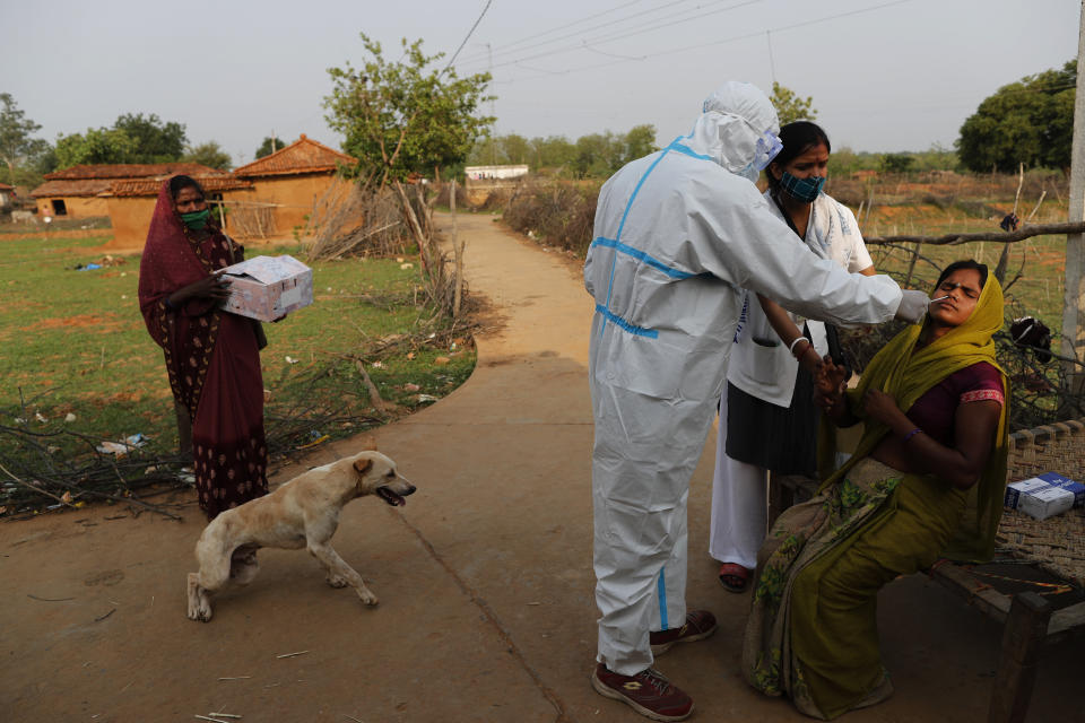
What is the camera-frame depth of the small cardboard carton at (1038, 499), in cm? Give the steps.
Opposite edges: (1005, 506), (1082, 485)
Real size across the view ≈ 31.9 cm
Size in pixels = √((1082 − 1005)² + (506 − 485)²) = 80 px
Focal length ≈ 720 px
Distance from the camera = focal length × real size ÷ size in pixels = 720 × 31.9 ÷ 80 = 287.1 cm
